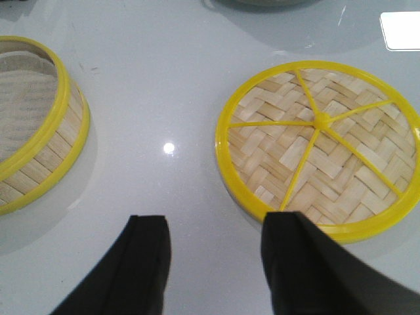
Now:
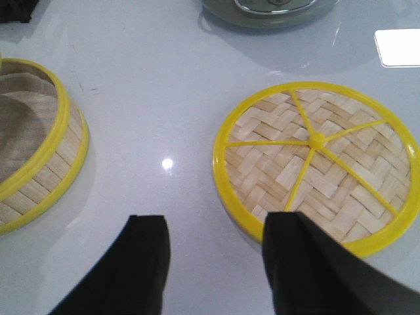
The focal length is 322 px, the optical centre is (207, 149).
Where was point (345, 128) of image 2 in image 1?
[351, 109]
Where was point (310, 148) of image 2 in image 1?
[315, 129]
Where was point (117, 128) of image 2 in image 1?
[118, 108]
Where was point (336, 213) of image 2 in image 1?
[340, 194]
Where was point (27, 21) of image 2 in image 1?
[26, 0]
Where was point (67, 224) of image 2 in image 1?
[69, 204]
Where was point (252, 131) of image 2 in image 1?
[256, 112]
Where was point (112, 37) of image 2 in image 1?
[112, 15]
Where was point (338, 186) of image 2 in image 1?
[342, 166]
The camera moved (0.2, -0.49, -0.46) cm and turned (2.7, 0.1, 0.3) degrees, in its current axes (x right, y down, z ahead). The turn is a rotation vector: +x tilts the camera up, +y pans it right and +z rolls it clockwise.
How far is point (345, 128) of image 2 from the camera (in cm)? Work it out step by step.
In image 1: (351, 109)
Lens distortion: small
With the camera's turn undone = (351, 109) rotated by (-2.7, -0.1, -0.3) degrees = (349, 124)
Shift in x = 349 - 345 = 4 px, too small to triangulate
Estimated depth ≈ 35.1 cm
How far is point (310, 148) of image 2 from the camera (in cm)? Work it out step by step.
In image 1: (315, 129)
Lens distortion: small
With the camera's turn undone = (315, 129) rotated by (-2.7, -0.1, -0.3) degrees = (314, 144)
Shift in x = 314 - 310 = 4 px, too small to triangulate
Estimated depth ≈ 33.8 cm
